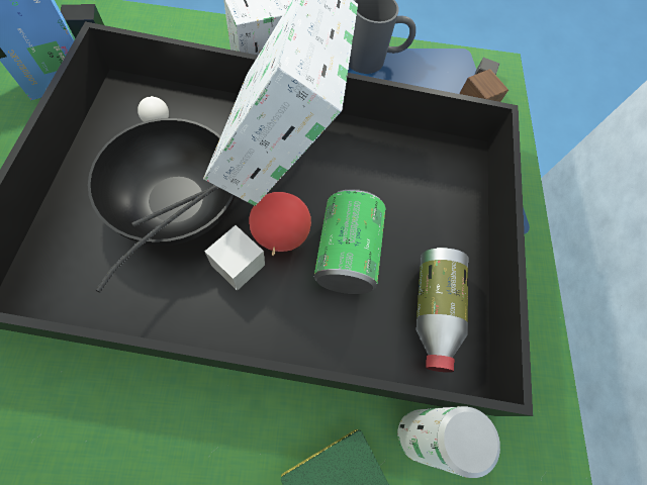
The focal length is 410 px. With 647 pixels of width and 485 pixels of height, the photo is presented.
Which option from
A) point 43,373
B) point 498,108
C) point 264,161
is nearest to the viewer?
point 264,161

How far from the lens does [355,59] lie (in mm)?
642

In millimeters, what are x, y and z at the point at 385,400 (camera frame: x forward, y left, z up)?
(466, -71, -181)

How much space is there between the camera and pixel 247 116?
36.0 centimetres

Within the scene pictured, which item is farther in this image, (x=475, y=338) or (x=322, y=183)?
(x=322, y=183)

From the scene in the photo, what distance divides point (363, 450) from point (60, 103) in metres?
0.550

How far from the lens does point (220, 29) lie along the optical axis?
67.1cm

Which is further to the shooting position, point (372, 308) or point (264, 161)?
point (372, 308)

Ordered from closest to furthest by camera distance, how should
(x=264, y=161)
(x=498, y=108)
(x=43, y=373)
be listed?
1. (x=264, y=161)
2. (x=43, y=373)
3. (x=498, y=108)

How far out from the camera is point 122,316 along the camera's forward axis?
1.550 feet

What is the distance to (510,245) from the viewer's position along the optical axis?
49.5 centimetres

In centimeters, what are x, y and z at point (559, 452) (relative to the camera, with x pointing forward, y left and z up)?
(46.2, -26.7, -23.7)

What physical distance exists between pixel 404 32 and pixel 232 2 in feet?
4.356

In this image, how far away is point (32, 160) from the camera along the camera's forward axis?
19.22 inches

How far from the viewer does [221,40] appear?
66.2cm

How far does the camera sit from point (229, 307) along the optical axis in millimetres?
488

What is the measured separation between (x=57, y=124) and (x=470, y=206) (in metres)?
0.558

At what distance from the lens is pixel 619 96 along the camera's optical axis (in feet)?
5.430

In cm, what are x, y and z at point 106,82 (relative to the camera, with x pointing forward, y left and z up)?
(60.3, 32.0, 23.7)

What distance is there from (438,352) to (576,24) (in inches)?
78.90

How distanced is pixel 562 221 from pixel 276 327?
0.801 m

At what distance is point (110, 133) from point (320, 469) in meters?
0.505

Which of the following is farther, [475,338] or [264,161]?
[475,338]
